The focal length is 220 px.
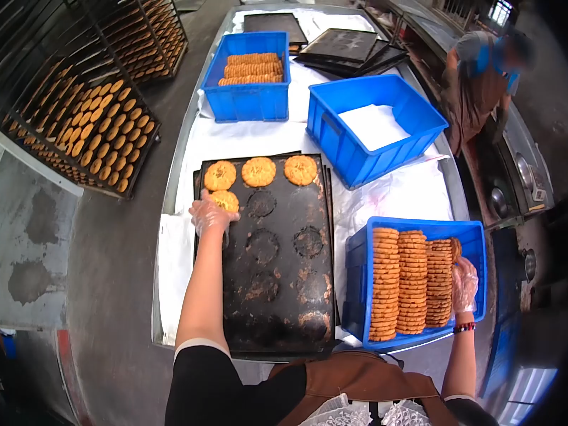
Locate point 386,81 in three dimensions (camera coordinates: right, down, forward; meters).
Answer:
(0.483, -0.587, 0.788)

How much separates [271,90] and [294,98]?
0.784ft

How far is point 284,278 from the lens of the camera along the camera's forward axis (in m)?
0.59

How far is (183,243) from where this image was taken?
689 mm

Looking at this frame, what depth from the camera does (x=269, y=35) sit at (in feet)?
2.86

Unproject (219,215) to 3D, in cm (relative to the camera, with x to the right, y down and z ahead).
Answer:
(-16.2, 0.7, 53.5)

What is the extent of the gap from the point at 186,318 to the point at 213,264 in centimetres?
13.3

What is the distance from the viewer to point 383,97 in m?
0.85

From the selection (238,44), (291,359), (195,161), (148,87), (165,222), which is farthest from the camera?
(148,87)

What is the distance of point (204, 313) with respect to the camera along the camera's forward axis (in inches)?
14.34

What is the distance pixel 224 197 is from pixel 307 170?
0.27m

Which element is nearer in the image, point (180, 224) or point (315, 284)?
point (315, 284)

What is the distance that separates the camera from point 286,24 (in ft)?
3.74

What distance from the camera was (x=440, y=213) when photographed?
0.78 metres

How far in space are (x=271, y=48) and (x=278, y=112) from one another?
0.48 meters

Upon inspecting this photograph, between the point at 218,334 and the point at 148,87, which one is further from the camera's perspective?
the point at 148,87

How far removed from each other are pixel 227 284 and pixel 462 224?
78.6 centimetres

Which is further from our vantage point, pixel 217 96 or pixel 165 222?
pixel 217 96

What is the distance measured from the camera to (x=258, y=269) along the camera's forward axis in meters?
0.60

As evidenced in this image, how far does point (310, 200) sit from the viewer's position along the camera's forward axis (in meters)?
0.65

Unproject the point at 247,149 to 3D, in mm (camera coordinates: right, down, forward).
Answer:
(-144, -252, 836)

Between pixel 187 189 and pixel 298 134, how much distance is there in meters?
0.52

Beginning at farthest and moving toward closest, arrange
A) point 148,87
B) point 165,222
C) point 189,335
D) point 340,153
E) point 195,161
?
point 148,87 → point 195,161 → point 340,153 → point 165,222 → point 189,335
